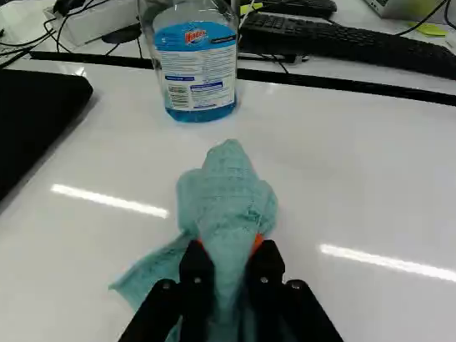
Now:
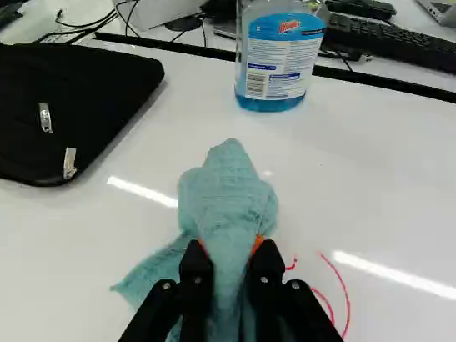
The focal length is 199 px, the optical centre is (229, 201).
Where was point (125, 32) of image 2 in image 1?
[57, 49]
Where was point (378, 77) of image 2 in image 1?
[314, 78]
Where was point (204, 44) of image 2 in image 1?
[140, 55]
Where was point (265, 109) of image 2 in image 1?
[201, 119]
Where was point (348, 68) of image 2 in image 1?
[284, 71]
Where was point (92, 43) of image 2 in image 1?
[25, 63]
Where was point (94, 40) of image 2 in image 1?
[28, 60]
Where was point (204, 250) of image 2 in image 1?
moved
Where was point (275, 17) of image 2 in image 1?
[176, 28]
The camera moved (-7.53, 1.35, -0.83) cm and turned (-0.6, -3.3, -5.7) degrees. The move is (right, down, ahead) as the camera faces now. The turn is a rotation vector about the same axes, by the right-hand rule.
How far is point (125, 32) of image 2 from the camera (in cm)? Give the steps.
Match in image 1: (57, 49)
Lens distortion: too large to triangulate
Depth by eye ≈ 45.3 cm
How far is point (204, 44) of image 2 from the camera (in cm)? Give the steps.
Match in image 1: (140, 55)
Lens distortion: small
Without the rotation = (140, 55) rotated by (0.6, 3.3, 5.7) degrees = (167, 48)
Shift in x = 167 - 204 = -37 px
Pixels from centre = 167 - 229 = -62 px
Depth = (focal length * move right - pixels from centre * move ahead) / shift = (199 * (-7.53) - (-62) * (-0.83)) / (-37) = (-1498.47 - 51.46) / (-37) = -1549.93 / (-37) = 41.9 cm
